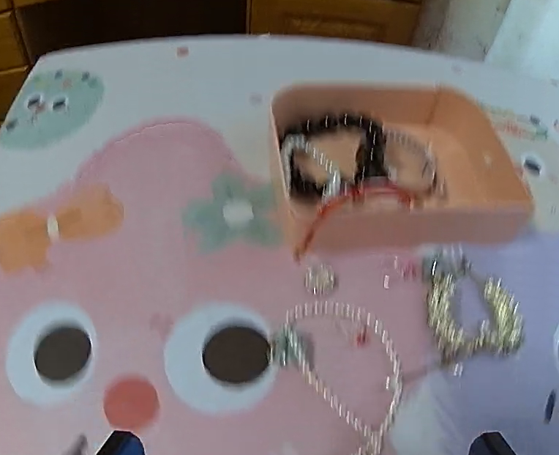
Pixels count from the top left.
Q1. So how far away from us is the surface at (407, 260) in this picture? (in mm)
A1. roughly 305 mm

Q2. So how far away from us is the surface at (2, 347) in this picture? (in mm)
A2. roughly 252 mm

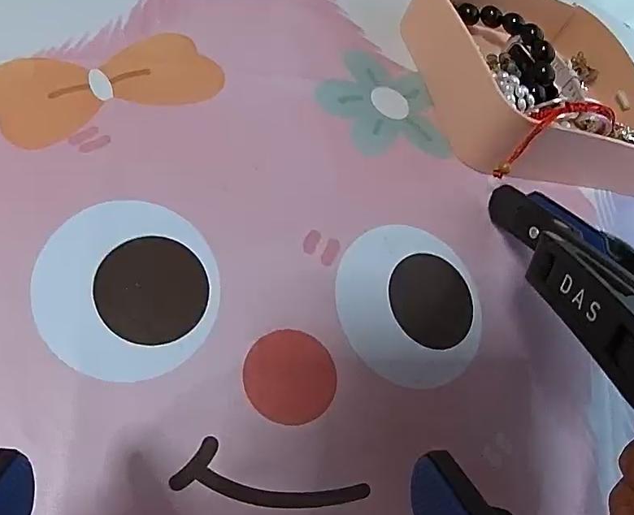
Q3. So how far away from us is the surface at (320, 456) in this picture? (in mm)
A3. roughly 164 mm

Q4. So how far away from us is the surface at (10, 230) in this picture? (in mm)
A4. roughly 161 mm

